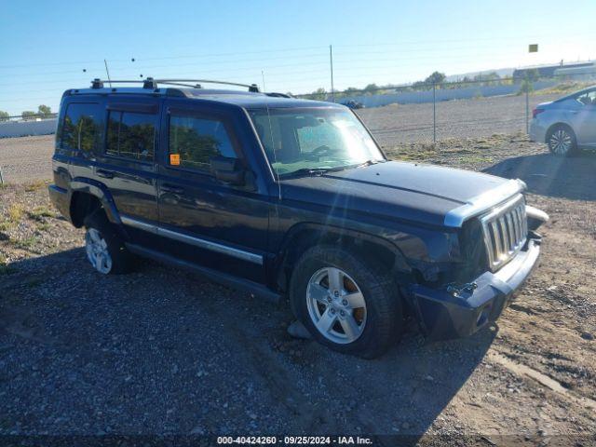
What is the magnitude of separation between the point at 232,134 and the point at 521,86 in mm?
50646

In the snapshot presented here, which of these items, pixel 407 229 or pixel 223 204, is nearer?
pixel 407 229

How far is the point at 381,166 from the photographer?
443 cm

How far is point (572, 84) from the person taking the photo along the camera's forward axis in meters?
46.3

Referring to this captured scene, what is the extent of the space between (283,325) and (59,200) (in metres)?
3.62

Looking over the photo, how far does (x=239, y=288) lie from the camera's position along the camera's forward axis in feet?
13.8

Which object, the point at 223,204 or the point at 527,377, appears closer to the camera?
the point at 527,377

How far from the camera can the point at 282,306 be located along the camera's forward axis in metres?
4.60

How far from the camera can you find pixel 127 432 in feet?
9.84

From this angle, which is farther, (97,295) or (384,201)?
(97,295)

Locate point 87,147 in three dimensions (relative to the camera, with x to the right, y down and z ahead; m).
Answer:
(-2.38, -0.85, 5.48)

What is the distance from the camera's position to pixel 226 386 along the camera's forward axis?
11.2ft

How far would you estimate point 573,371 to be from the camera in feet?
11.3

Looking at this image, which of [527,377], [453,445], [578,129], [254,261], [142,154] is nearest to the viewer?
[453,445]

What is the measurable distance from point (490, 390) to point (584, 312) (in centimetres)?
154

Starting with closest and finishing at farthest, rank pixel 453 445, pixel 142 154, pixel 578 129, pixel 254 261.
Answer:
pixel 453 445 → pixel 254 261 → pixel 142 154 → pixel 578 129

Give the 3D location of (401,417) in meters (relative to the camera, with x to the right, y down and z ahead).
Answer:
(0.65, 1.22, 3.05)

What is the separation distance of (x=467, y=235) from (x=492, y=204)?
42 cm

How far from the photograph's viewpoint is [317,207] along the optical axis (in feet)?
11.8

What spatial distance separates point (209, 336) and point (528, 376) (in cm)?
248

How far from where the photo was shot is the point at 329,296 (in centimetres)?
369

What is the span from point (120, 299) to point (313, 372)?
241 centimetres

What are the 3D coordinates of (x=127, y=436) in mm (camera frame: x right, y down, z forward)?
(-1042, 1297, 2969)
